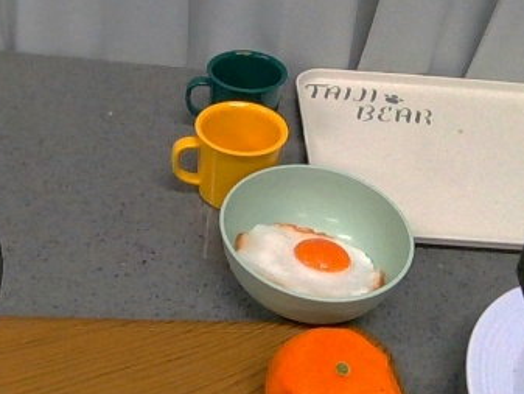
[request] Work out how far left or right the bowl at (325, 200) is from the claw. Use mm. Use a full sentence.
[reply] Taken left-right from the claw, the bowl is located 89 mm to the right.
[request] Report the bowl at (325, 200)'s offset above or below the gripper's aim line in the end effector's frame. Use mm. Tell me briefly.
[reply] It's 218 mm down.
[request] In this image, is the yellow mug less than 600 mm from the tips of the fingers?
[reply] Yes
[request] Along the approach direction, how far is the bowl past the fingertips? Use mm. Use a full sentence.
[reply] Along the tool axis, the bowl sits beyond the tool tip by 309 mm.
